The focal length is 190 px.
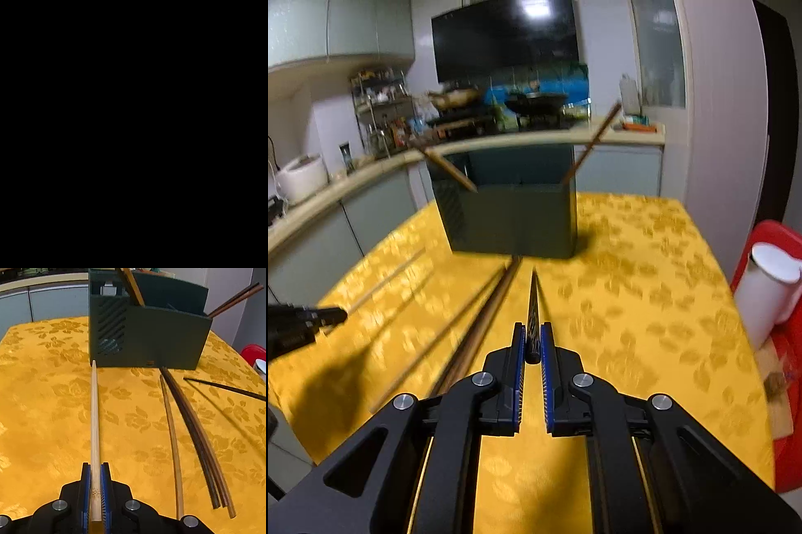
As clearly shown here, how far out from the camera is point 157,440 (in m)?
0.227

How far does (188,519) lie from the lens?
65mm

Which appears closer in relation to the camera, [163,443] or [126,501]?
[126,501]

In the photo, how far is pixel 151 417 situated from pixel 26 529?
0.700 feet

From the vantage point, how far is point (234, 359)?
0.467m

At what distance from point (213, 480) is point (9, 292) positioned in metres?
1.041

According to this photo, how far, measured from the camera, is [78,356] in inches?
13.28

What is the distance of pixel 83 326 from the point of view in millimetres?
453

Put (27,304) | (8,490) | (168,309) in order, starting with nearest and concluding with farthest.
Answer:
1. (8,490)
2. (168,309)
3. (27,304)

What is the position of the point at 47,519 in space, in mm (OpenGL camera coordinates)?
(-31, -46, -56)

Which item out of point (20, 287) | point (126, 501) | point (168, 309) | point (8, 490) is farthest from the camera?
point (20, 287)

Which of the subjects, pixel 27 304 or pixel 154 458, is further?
pixel 27 304

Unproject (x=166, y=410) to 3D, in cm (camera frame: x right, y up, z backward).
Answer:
(4.8, -1.3, -26.5)

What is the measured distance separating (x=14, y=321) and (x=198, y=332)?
2.976 ft

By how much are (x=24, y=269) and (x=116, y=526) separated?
157.6 centimetres

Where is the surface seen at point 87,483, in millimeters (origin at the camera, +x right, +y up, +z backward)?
(-23, -43, -89)

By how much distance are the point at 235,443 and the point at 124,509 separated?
23.7 centimetres

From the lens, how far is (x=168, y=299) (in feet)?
0.972

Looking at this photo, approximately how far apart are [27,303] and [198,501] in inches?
39.83

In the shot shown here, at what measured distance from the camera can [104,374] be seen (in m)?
0.305

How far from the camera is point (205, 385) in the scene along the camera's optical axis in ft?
1.098

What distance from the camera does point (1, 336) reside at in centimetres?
79.4

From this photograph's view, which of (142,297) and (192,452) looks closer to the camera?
(192,452)
